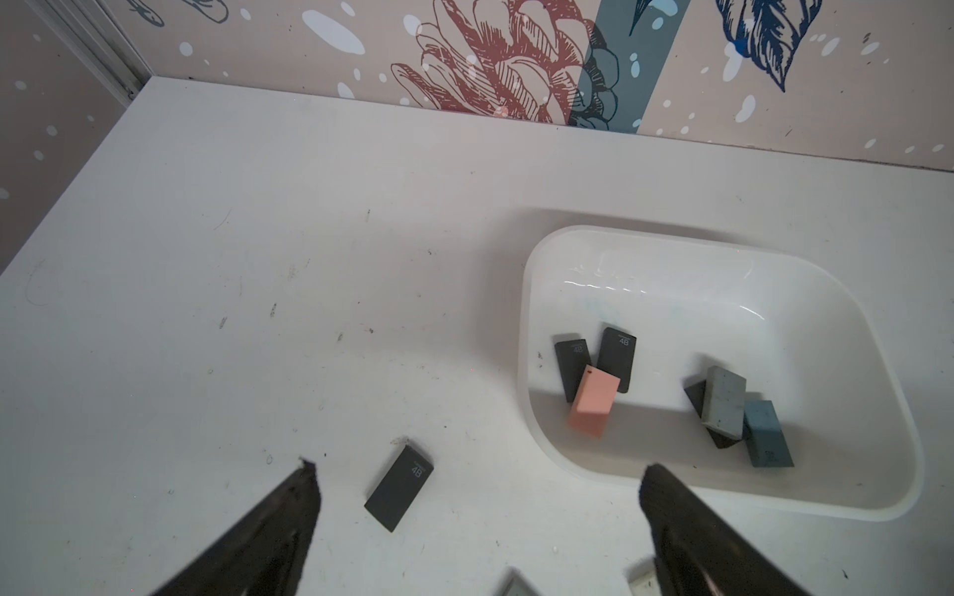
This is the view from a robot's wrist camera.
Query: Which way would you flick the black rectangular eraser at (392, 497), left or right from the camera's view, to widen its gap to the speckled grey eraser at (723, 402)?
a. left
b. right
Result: a
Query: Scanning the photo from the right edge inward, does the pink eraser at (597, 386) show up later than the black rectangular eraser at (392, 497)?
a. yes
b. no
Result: b
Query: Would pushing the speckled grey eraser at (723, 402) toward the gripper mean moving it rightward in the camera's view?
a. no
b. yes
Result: a
